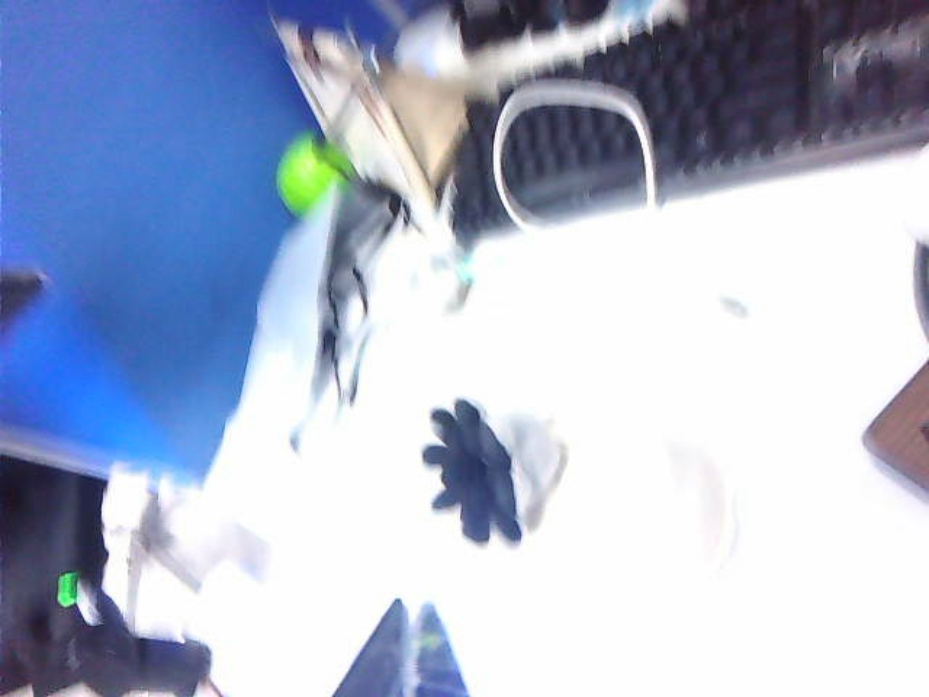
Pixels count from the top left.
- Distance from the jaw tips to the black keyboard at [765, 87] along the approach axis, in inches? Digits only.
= 14.0
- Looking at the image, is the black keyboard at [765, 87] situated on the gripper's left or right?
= right
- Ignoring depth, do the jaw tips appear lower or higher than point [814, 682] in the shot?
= higher
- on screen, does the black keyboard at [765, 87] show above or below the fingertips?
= above
